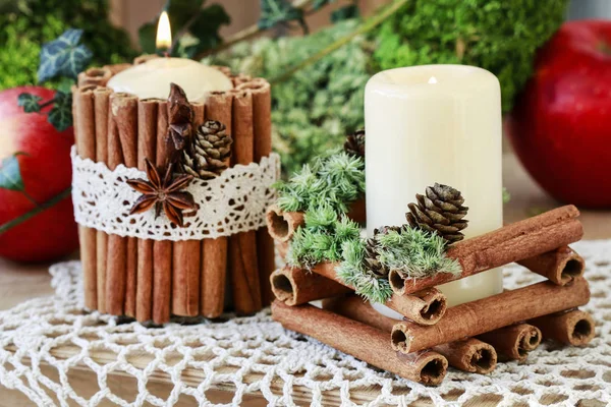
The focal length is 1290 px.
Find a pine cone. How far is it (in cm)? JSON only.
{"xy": [439, 213], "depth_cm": 44.0}
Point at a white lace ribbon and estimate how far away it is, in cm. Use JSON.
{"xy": [212, 198], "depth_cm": 51.3}
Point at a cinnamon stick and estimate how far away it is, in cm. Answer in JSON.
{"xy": [259, 154], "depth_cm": 53.0}
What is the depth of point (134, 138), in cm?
51.1
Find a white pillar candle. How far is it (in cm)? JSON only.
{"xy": [436, 151], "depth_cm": 46.0}
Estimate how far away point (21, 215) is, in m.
0.593
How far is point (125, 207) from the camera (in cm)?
51.6
